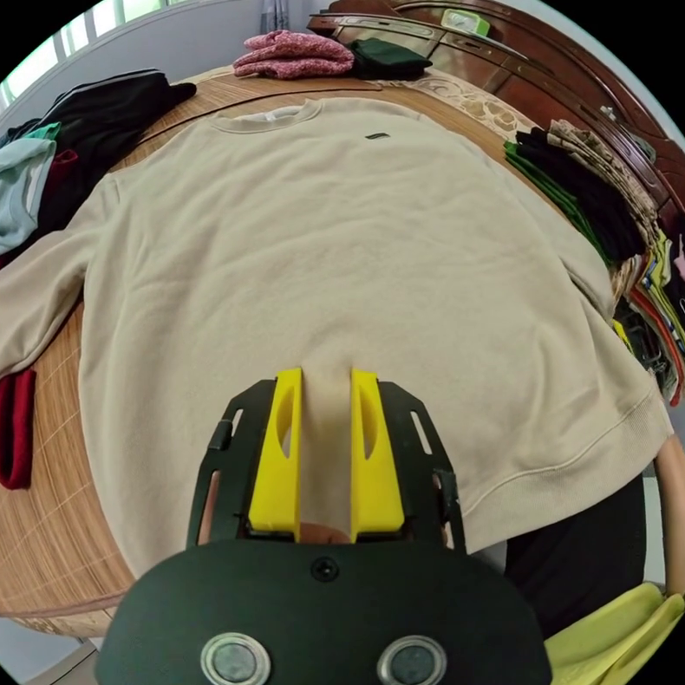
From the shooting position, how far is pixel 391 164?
0.322 m

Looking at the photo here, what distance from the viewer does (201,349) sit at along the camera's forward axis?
7.83 inches

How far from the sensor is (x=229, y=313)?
8.31 inches

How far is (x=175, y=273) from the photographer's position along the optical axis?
8.68 inches

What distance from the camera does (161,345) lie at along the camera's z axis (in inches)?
7.66

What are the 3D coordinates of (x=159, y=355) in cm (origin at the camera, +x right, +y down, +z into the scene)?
(-17.0, 0.7, 19.0)

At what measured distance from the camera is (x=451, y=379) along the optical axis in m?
0.211

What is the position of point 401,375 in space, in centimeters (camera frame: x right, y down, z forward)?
(5.2, 2.8, 20.9)

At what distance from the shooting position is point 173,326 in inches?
7.97

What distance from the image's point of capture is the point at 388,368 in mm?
209

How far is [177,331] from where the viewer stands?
202 mm

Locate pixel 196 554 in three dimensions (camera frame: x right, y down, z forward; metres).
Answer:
(-0.035, 0.049, 0.037)
